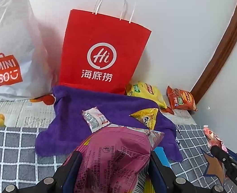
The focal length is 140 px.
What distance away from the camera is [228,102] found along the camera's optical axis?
0.531m

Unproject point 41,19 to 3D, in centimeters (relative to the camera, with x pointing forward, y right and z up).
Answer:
(34.5, -24.0, 26.1)

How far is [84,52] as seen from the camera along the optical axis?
367 millimetres

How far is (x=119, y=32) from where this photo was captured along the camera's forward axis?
35.2 cm

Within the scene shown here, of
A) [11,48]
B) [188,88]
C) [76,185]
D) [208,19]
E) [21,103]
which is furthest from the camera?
[188,88]

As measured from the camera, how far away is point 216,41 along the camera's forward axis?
21.40 inches

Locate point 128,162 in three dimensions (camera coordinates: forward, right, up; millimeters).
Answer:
(88, 7, -46)

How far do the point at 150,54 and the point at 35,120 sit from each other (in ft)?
1.556

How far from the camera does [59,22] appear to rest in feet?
1.228

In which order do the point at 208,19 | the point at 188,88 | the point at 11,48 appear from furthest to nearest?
1. the point at 188,88
2. the point at 208,19
3. the point at 11,48

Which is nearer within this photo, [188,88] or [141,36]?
[141,36]

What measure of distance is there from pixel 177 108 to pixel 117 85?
0.348 metres

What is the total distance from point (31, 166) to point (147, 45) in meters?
0.538

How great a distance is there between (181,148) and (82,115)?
1.080ft

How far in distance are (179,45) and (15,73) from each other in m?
0.611

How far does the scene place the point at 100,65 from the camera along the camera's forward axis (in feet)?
1.327

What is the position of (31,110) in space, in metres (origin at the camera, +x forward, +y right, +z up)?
(0.337, -0.247, -0.030)

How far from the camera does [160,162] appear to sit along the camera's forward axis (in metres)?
0.085

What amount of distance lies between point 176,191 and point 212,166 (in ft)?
1.596

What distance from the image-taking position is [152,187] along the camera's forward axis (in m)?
0.083

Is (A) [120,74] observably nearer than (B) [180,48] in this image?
Yes

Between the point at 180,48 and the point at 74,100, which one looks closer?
the point at 74,100

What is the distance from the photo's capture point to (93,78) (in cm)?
42.5
